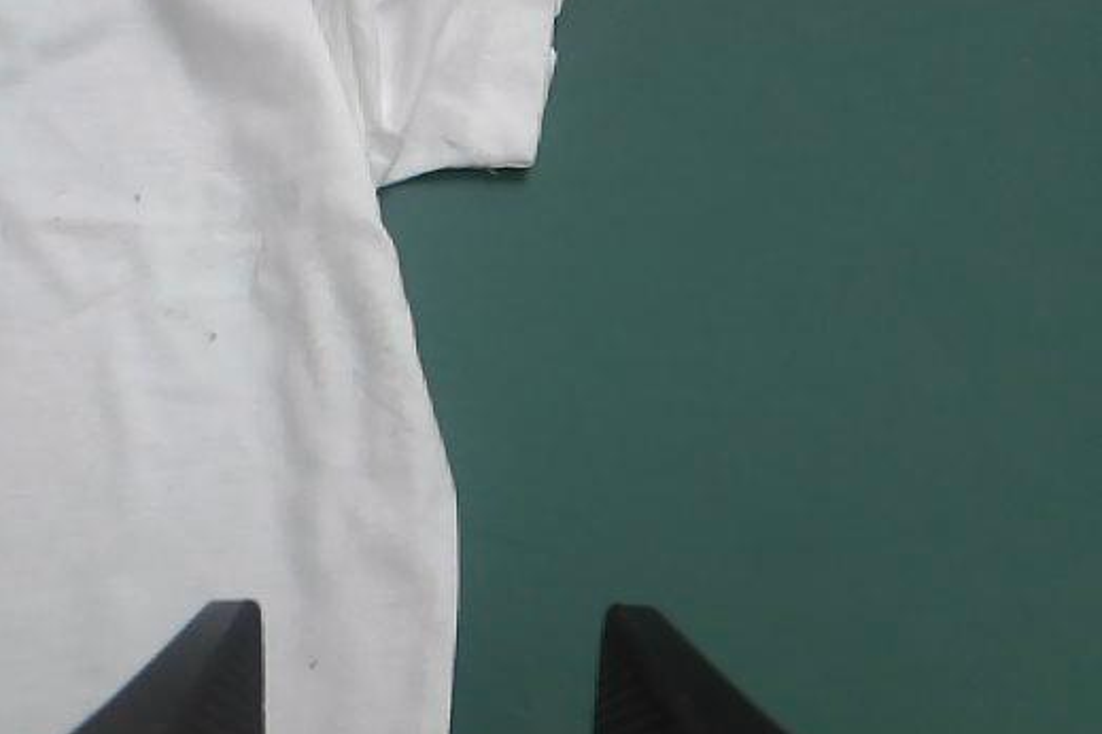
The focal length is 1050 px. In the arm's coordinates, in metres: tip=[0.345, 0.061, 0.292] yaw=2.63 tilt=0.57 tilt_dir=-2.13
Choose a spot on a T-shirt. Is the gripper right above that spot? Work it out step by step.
T-shirt: pixel (85, 387)
Going straight down, the gripper lands at: (394, 645)
Offset right in the picture ≈ -0.101 m
Offset up in the picture ≈ 0.078 m
Picture right, in the arm's axes = (cos(yaw), sin(yaw)) = (cos(2.63), sin(2.63)) = (-0.872, 0.490)
Picture up, in the arm's axes = (-sin(yaw), cos(yaw)) = (-0.490, -0.872)
Move = offset right · picture right + offset up · picture up = -0.101 · (-0.872, 0.490) + 0.078 · (-0.490, -0.872) = (0.050, -0.118) m
New position = tip + move = (0.345, 0.061) + (0.050, -0.118) = (0.395, -0.057) m
Length of the move = √(0.050² + (-0.118)²) = 0.128 m
Lined up (within 0.02 m)? 0.128 ≥ 0.02, so no
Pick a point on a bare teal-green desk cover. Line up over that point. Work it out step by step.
Bare teal-green desk cover: pixel (765, 351)
Going straight down, the gripper lands at: (394, 645)
Offset right in the picture ≈ 0.122 m
Offset up in the picture ≈ 0.101 m
Picture right, in the arm's axes = (cos(yaw), sin(yaw)) = (cos(2.63), sin(2.63)) = (-0.872, 0.490)
Picture up, in the arm's axes = (-sin(yaw), cos(yaw)) = (-0.490, -0.872)
Move = offset right · picture right + offset up · picture up = 0.122 · (-0.872, 0.490) + 0.101 · (-0.490, -0.872) = (-0.156, -0.028) m
New position = tip + move = (0.345, 0.061) + (-0.156, -0.028) = (0.189, 0.033) m
Length of the move = √((-0.156)² + (-0.028)²) = 0.158 m
Lined up to begin with (within 0.02 m)? 0.158 ≥ 0.02, so no
